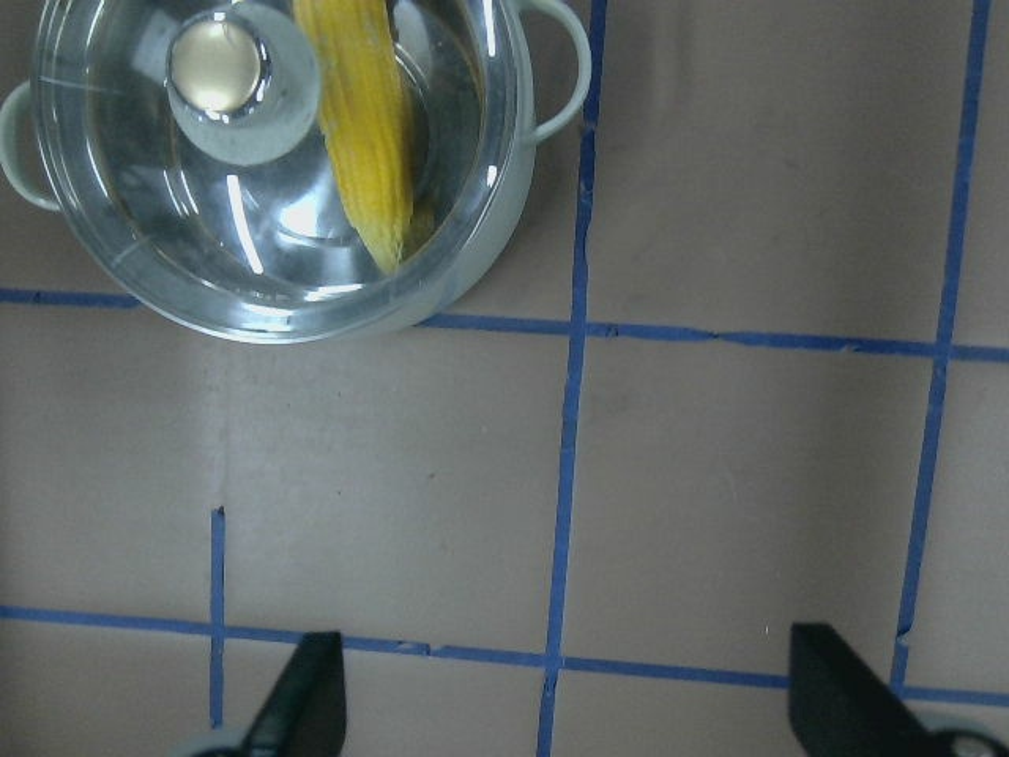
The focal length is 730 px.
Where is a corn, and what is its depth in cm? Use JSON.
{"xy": [366, 125], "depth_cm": 39.7}
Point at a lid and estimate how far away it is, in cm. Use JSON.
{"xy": [197, 190], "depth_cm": 44.0}
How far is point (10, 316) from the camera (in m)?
0.522
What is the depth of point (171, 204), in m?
0.417
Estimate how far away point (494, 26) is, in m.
0.350
